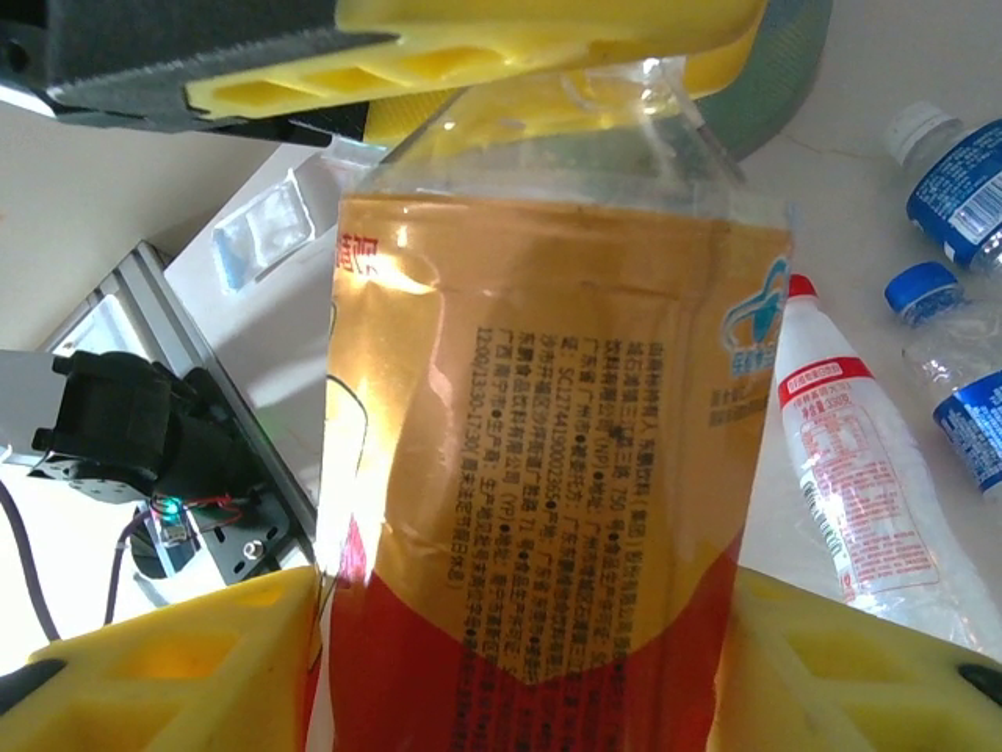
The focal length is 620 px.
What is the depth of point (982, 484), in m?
0.271
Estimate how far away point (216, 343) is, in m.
0.557
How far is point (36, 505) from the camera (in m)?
0.580
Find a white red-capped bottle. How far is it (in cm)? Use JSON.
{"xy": [838, 455], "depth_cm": 28.1}
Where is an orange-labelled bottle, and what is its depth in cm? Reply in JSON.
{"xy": [548, 425], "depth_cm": 6.1}
